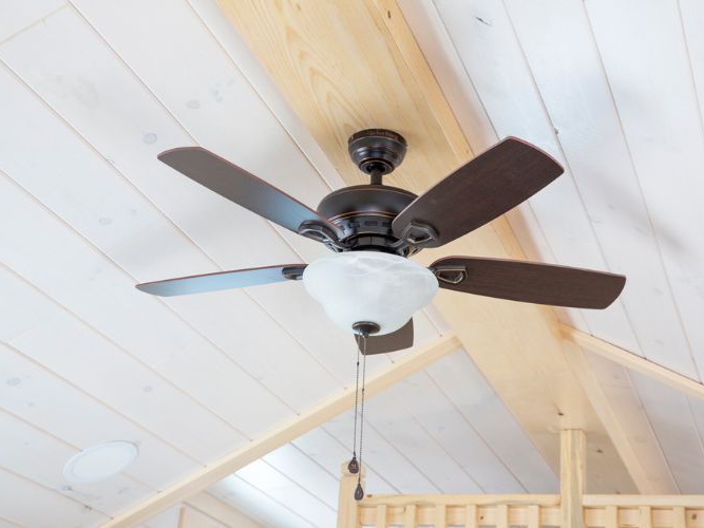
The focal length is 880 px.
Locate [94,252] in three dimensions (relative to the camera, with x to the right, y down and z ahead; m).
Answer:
(-0.72, -0.03, 2.46)

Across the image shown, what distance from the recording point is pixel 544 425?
3558 mm

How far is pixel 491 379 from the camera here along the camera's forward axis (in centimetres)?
325

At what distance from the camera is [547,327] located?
9.36 feet

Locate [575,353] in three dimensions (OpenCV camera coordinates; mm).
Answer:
(781, 311, 3071)

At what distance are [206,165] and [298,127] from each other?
2.20 ft

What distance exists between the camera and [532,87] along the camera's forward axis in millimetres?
1813

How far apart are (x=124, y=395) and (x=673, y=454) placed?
7.45 feet

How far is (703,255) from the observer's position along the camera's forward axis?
2008 millimetres

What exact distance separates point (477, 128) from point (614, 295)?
511 millimetres

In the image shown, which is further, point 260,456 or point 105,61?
point 260,456

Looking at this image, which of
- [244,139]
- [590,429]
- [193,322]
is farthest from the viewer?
[590,429]

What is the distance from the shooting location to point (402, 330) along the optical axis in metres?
2.29

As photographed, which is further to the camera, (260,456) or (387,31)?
(260,456)

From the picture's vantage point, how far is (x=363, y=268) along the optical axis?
1.83 m

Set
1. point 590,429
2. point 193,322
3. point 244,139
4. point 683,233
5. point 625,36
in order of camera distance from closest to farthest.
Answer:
point 625,36 → point 683,233 → point 244,139 → point 193,322 → point 590,429

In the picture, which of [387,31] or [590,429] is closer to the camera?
[387,31]

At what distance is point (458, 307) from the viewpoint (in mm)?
2788

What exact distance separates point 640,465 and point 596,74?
8.59 ft

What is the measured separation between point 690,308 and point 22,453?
2227 millimetres

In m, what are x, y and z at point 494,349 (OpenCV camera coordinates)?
(0.49, 0.29, 3.01)

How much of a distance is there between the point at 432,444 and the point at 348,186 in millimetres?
2154

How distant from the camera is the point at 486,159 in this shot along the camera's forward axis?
59.9 inches
